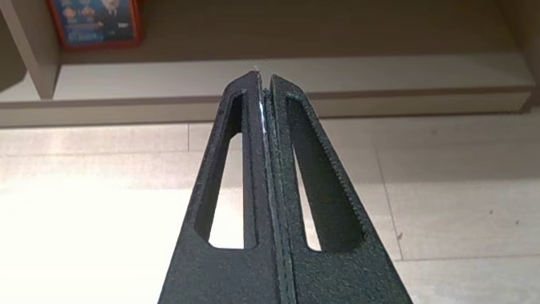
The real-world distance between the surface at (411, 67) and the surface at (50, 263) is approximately 0.637 meters.
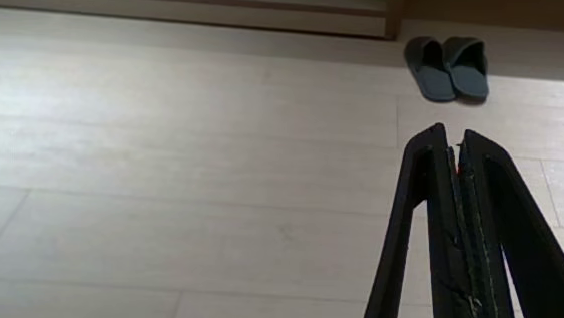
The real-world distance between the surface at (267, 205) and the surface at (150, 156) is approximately 0.246 meters.
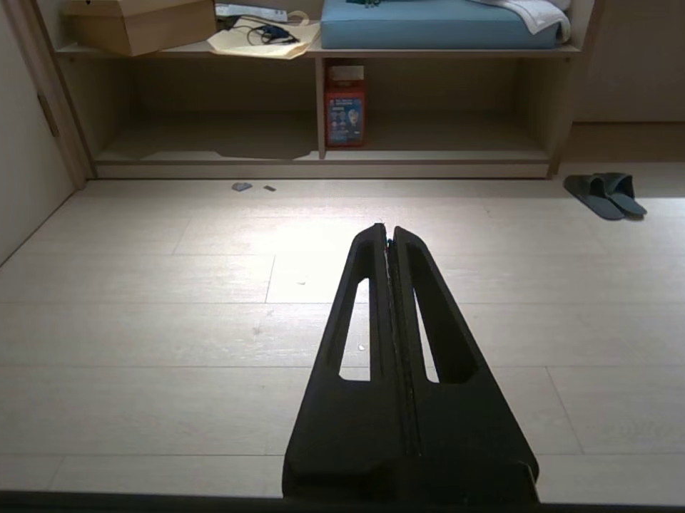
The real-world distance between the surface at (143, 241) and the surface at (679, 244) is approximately 1.528 meters.
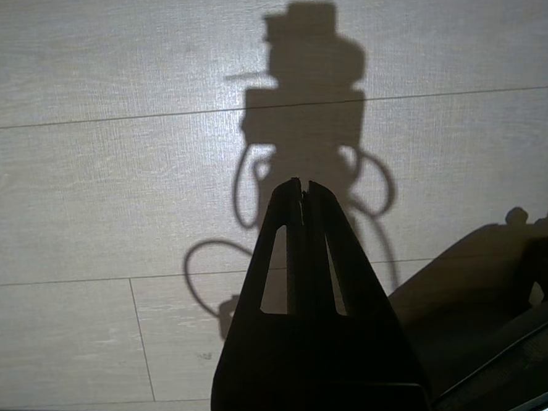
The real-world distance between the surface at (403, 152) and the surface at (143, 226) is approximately 0.318 meters.
